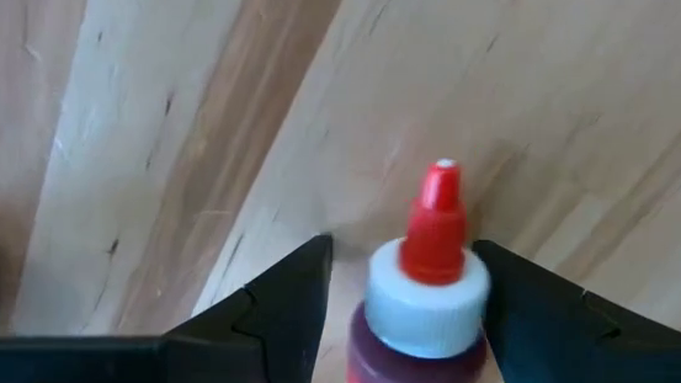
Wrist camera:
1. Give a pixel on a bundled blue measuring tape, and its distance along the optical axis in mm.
no bundled blue measuring tape in view
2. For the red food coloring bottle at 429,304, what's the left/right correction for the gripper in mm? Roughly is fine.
2 to the right
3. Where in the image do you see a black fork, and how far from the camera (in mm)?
black fork not visible
